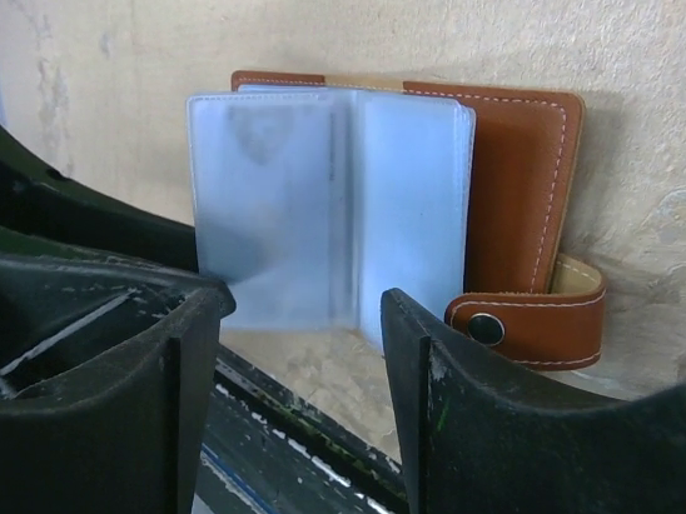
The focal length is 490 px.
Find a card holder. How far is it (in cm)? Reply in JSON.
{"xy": [324, 189], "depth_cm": 17.9}
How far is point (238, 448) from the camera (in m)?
0.309
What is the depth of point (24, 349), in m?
0.165
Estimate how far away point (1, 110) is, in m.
0.608
